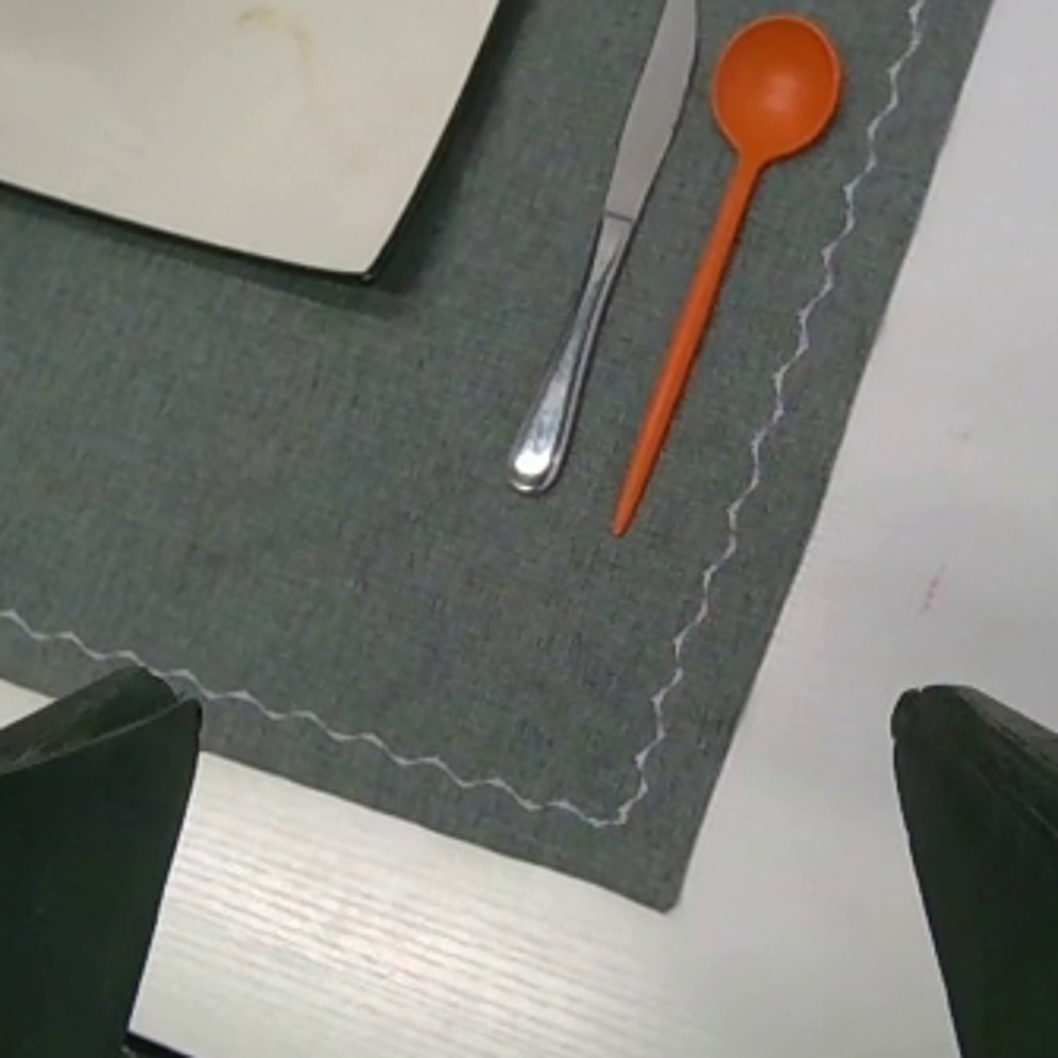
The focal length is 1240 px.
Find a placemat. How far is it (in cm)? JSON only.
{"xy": [74, 446], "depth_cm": 42.6}
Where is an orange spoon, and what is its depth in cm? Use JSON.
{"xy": [775, 90], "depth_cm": 40.1}
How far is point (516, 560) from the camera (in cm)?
39.7
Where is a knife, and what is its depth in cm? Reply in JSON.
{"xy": [671, 67], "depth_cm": 41.6}
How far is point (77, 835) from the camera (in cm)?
11.3
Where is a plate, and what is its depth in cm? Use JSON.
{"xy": [206, 11], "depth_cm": 43.8}
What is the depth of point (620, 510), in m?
0.393
